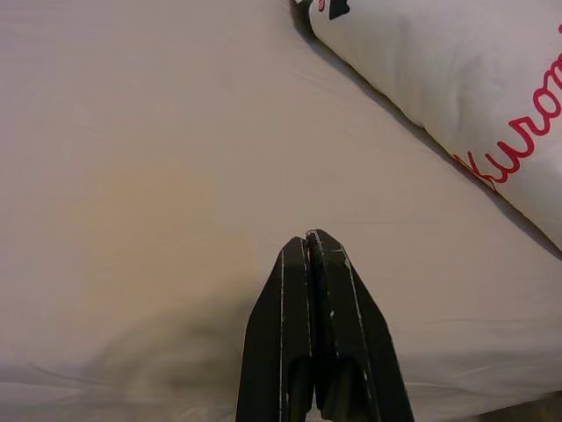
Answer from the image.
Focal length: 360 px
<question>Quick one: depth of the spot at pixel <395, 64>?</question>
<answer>Approximately 29.8 cm.</answer>
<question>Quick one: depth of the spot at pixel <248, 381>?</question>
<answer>Approximately 6.4 cm.</answer>
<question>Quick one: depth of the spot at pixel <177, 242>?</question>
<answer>Approximately 23.7 cm.</answer>
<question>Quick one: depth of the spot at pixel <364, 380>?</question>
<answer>Approximately 6.3 cm.</answer>
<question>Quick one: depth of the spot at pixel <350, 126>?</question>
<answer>Approximately 30.9 cm.</answer>
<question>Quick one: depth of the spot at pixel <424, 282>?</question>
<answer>Approximately 24.1 cm.</answer>
